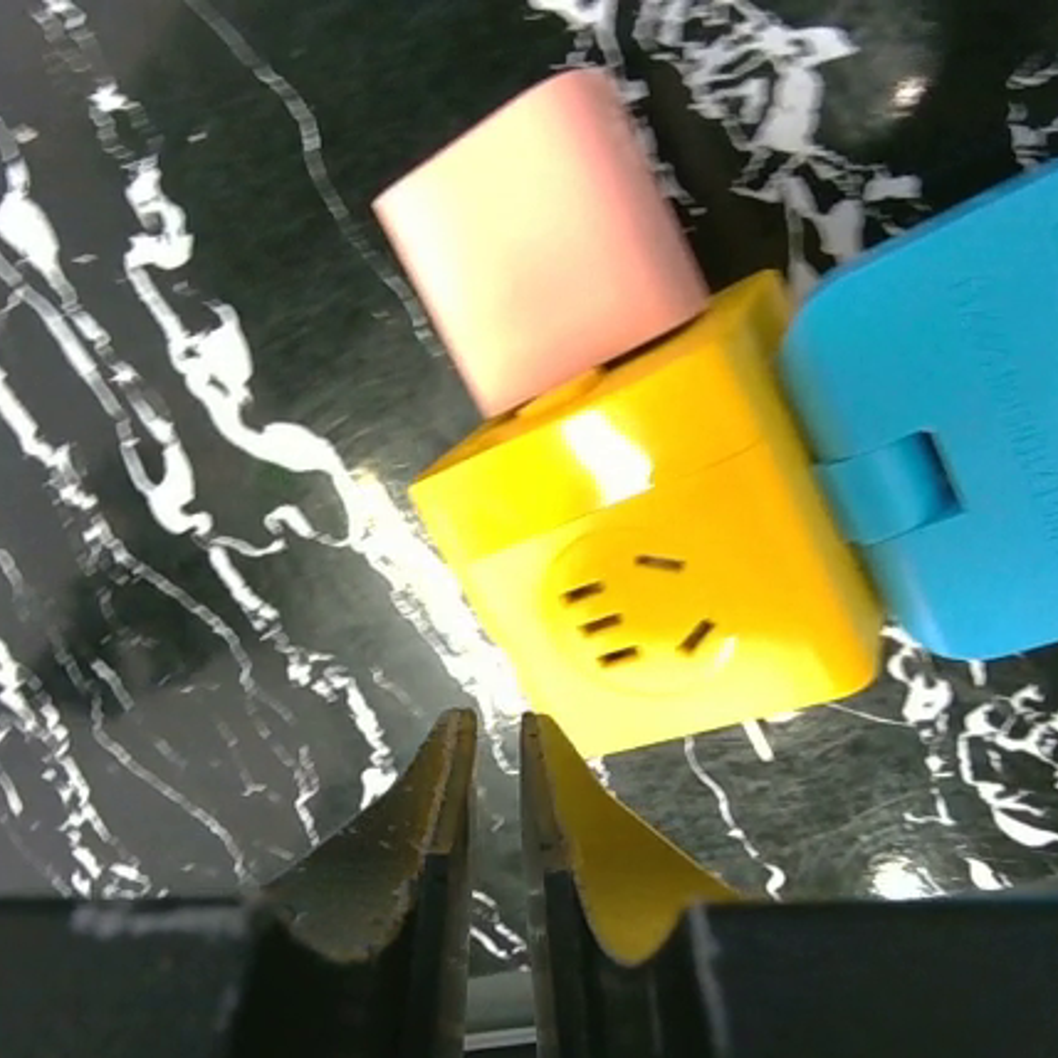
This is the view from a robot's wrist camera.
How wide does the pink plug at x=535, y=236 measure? I'd put it at 0.044 meters.
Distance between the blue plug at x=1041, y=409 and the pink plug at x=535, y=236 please Straight line: 0.080 meters.
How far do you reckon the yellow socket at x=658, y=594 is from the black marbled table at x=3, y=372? Around 0.211 meters.
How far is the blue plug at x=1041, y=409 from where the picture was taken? That's 0.134 meters.
